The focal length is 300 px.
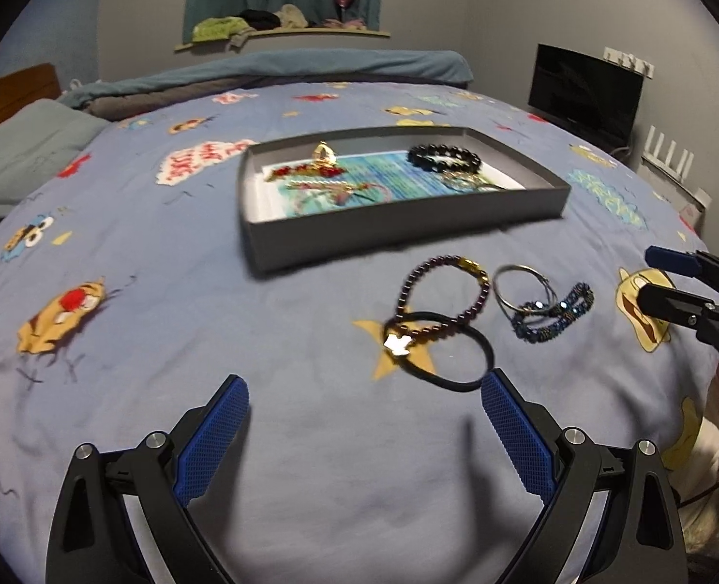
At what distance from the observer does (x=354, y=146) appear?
328 mm

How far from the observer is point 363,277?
180 mm

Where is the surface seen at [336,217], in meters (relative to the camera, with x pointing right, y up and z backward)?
(-0.014, 0.044, -0.173)

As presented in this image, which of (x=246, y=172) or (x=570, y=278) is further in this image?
(x=246, y=172)

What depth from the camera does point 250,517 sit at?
87 mm

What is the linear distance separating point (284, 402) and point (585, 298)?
20.3cm

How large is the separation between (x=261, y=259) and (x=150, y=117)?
0.888m

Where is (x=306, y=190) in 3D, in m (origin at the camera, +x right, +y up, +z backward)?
(-0.050, 0.095, -0.265)

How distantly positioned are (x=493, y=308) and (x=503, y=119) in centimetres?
71.6

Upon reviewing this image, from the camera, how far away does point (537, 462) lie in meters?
0.061

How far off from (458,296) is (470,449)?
9.0 centimetres

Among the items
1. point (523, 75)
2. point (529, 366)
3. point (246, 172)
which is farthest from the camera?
point (523, 75)

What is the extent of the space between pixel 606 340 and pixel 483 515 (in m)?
0.144

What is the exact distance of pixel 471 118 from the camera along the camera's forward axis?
56.0 centimetres

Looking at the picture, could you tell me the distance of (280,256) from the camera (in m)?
0.179

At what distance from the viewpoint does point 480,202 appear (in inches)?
7.94

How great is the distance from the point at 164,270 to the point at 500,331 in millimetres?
229

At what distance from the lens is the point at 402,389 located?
0.437 feet

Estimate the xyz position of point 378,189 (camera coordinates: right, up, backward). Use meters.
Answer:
(0.018, 0.096, -0.267)

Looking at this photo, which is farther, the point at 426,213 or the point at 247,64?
the point at 247,64

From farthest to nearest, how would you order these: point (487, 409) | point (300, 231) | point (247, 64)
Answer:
point (247, 64) > point (300, 231) > point (487, 409)

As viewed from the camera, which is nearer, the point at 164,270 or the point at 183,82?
the point at 164,270

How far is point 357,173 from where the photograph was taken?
293 millimetres
